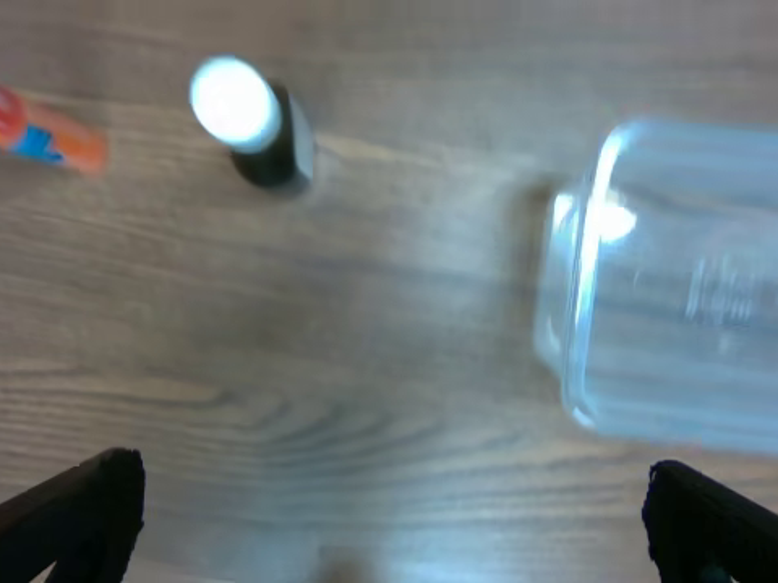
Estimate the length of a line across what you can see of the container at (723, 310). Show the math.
Real size ≈ 19.2 cm
Edges: (717, 446), (745, 130)
Apparent size = sqrt((745 - 717)^2 + (446 - 130)^2) = 317 px
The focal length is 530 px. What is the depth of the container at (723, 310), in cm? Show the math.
Distance from the camera = focal length * real size / apparent size = 530 * 19.2 / 317 = 32.1 cm
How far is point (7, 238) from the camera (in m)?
0.314
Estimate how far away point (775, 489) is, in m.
0.324
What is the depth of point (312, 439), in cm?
32.2
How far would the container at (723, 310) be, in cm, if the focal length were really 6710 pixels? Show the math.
Distance from the camera = focal length * real size / apparent size = 6710 * 19.2 / 317 = 406.4 cm
